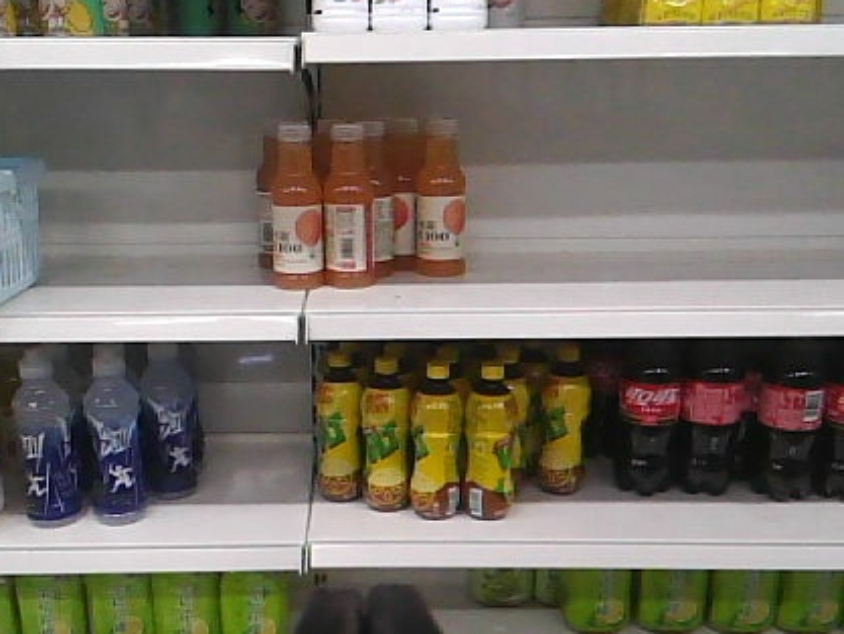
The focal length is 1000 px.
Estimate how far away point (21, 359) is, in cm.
124.6
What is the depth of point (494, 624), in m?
1.52
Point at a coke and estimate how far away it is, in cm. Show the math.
Position in the image: (652, 375)
Edges: (620, 416), (676, 419)
Span in pixels = √((676 - 620)² + (419 - 416)²) = 56 px
True span ≈ 7.3 cm
Depth = focal length × true span / span in pixels = 1000 × 7.3 / 56 = 130.4 cm
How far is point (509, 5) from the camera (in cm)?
127.7
